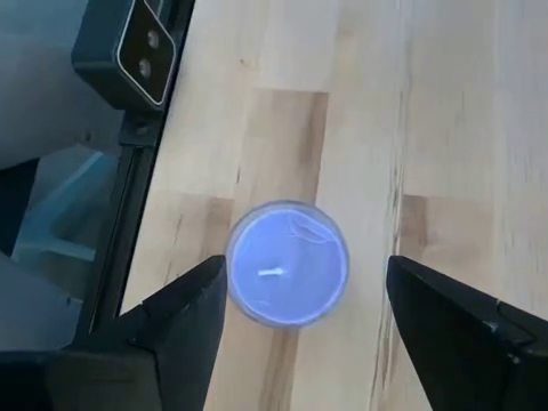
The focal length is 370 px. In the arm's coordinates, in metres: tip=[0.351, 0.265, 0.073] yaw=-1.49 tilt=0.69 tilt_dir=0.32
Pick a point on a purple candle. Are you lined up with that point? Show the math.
Purple candle: pixel (287, 263)
Where the gripper would land if lowered vertically: (325, 284)
Gap right in the image ≈ -0.015 m
Gap up in the image ≈ 0.008 m
Image right, in the arm's axes = (cos(yaw), sin(yaw)) = (cos(-1.49), sin(-1.49)) = (0.081, -0.997)
Image up, in the arm's axes = (-sin(yaw), cos(yaw)) = (0.997, 0.081)
Move = gap right × image right + gap up × image up = -0.015 × (0.081, -0.997) + 0.008 × (0.997, 0.081) = (0.007, 0.016) m
Target = tip + move = (0.351, 0.265) + (0.007, 0.016) = (0.358, 0.281) m
Length of the move = √(0.007² + 0.016²) = 0.017 m
Lined up (within 0.02 m)? 0.017 < 0.02, so yes
